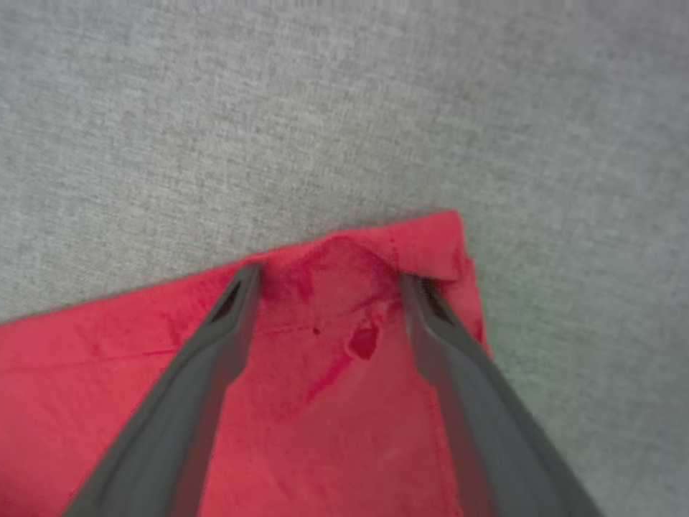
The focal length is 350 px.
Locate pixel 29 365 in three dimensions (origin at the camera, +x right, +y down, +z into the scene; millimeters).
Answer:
(-100, 34, 103)

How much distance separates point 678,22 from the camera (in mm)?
85

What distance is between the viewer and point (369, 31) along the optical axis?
8.6 centimetres

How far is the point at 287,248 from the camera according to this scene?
0.310ft

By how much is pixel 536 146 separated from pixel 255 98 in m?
0.072

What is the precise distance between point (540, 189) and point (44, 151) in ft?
0.445

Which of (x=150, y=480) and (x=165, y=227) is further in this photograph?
(x=165, y=227)

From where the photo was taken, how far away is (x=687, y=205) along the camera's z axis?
0.300 ft

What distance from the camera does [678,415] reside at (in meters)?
0.102

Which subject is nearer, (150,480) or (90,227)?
(150,480)

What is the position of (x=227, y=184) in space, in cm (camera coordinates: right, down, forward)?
(-3.2, -2.0, 9.3)

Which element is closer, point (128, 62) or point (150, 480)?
point (150, 480)

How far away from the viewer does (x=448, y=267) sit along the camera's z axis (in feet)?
0.299

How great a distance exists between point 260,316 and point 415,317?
44 millimetres

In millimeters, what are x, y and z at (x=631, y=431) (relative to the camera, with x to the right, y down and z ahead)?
(83, 50, 103)

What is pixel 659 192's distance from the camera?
91 millimetres

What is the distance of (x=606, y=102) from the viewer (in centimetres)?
8.8

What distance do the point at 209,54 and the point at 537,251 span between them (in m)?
0.100

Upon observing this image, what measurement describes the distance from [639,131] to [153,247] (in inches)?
5.17

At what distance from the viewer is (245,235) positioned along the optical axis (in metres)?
0.095

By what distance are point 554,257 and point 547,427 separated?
0.164ft
